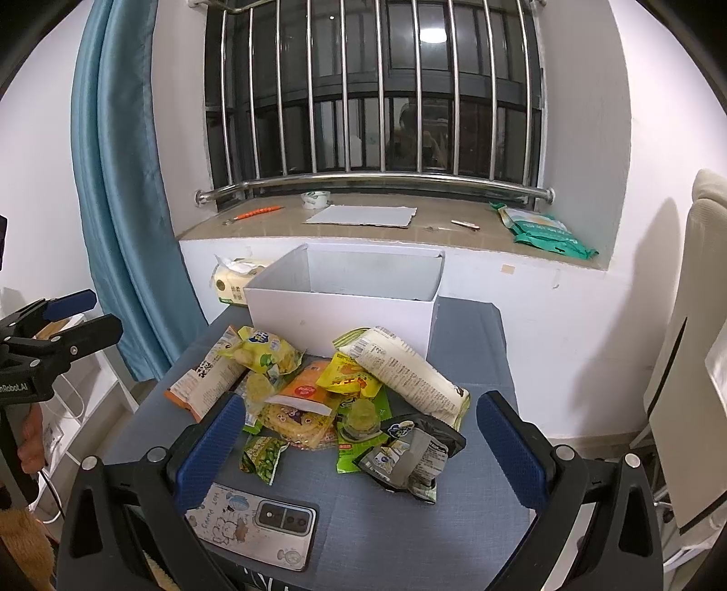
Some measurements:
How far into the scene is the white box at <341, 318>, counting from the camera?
397 mm
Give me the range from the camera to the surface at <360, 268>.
565 mm
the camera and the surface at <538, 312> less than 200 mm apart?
no
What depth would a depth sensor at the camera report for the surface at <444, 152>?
815 mm
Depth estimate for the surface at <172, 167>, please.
655 mm
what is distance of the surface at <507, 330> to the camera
603 mm
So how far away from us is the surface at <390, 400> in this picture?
369 mm
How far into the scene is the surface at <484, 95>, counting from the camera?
663 mm
